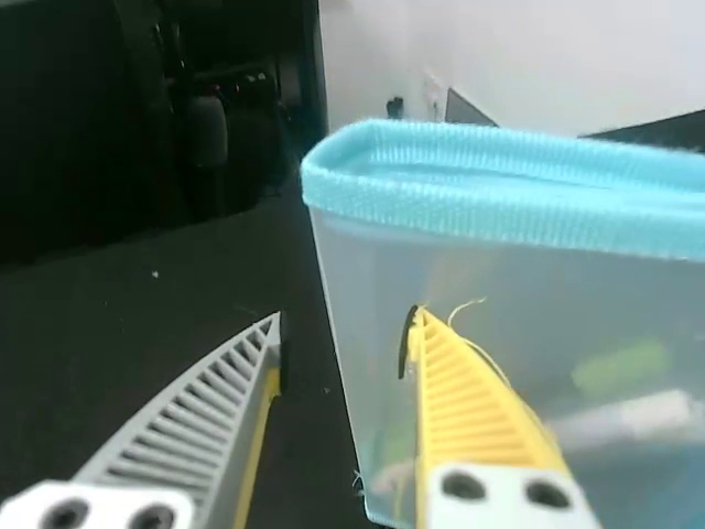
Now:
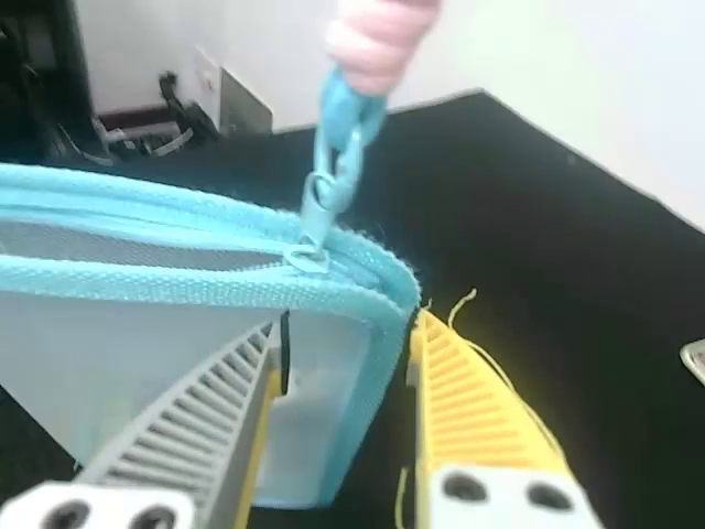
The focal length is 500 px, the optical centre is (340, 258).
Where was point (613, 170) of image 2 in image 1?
out of view
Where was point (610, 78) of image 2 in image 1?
out of view
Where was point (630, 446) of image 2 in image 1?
out of view
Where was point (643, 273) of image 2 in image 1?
out of view
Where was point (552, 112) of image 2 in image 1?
out of view
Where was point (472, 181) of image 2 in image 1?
out of view
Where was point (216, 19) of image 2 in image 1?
[447, 39]
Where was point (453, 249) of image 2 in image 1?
out of view
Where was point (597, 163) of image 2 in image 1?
out of view
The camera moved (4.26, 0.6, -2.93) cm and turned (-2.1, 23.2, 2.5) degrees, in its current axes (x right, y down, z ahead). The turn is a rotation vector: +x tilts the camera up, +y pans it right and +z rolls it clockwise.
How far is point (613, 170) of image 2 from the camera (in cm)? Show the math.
Same point in image 1: out of view, so can't triangulate
Depth ~ 66.5 cm
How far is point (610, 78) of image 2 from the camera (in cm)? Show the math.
Same point in image 1: out of view, so can't triangulate
Depth ~ 63.1 cm
